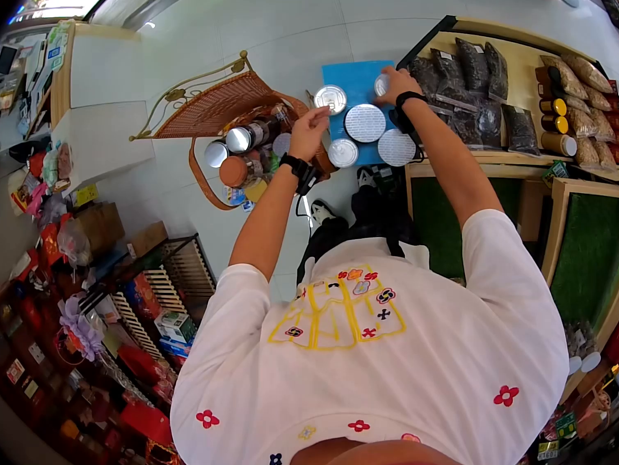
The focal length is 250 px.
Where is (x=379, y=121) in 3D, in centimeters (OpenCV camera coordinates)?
(16.1, -26.5, 54.3)

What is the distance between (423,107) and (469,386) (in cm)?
48.6

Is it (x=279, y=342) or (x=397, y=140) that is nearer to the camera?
(x=279, y=342)

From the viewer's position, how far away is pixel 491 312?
7.62 inches

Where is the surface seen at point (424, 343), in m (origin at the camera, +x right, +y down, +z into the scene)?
(0.109, 0.105, 0.205)

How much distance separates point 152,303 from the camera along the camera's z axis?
1.570 meters

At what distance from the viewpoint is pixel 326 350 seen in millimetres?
246

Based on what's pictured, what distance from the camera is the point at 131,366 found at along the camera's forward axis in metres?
1.584

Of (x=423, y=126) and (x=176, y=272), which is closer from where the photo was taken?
(x=423, y=126)

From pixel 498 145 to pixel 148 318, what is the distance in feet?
7.541

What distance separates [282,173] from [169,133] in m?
0.550

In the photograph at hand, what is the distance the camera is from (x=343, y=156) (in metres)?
0.710

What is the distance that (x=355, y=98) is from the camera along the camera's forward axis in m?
0.722

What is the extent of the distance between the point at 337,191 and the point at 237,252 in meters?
1.166

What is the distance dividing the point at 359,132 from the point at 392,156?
0.350 feet

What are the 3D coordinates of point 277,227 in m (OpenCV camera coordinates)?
(-0.060, -0.010, 0.473)

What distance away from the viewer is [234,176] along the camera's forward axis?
75.3 centimetres

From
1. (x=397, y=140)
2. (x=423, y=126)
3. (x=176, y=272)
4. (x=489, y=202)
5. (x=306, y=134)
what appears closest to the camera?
(x=489, y=202)

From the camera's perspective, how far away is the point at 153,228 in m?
1.762

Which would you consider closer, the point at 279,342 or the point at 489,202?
the point at 279,342

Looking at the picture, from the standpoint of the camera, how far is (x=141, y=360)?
154.5cm

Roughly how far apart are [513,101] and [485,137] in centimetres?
26.4

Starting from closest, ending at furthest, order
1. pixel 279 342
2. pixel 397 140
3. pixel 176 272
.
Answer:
pixel 279 342, pixel 397 140, pixel 176 272
